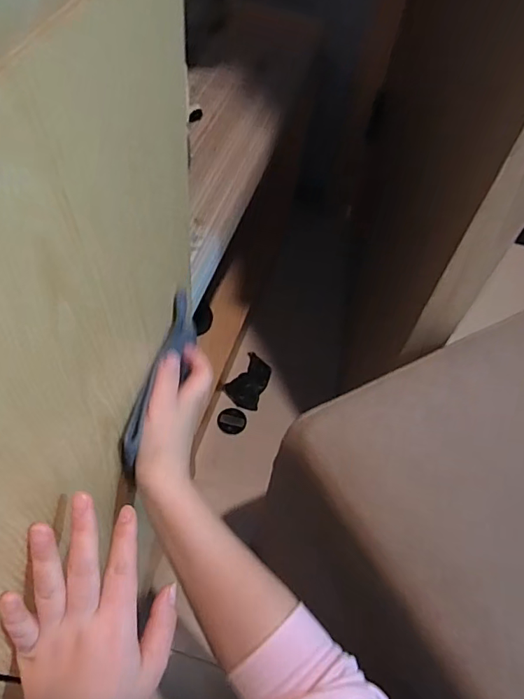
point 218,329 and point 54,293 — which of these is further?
point 218,329

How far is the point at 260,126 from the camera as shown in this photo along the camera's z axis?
79.1 cm

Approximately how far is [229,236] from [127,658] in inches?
21.15

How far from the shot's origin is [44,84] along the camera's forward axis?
0.677 feet

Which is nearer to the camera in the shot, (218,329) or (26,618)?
(26,618)

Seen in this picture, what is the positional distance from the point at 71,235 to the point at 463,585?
0.41m

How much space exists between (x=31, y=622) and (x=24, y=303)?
19.7cm

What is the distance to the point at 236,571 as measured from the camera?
0.38 m

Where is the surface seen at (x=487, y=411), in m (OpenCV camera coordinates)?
(0.240, 0.069, 0.538)

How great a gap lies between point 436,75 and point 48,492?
1220 mm

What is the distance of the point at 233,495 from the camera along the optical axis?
89.0 centimetres

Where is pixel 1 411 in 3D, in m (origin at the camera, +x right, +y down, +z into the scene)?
(-0.122, 0.029, 0.222)

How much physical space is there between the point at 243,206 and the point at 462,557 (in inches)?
20.57

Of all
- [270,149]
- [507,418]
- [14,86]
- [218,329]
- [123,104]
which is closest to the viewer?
[14,86]

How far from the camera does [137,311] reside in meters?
0.37

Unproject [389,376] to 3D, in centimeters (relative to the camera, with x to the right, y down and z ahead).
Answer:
(13.7, 3.2, 54.5)

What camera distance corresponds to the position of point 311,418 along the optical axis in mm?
511

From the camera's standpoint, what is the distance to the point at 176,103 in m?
0.35

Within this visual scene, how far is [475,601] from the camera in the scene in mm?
406

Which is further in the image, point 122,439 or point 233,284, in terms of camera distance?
point 233,284

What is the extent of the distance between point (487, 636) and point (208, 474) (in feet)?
1.94

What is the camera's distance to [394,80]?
1239mm

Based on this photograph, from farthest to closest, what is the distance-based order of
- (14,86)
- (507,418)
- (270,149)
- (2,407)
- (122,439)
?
(270,149), (507,418), (122,439), (2,407), (14,86)
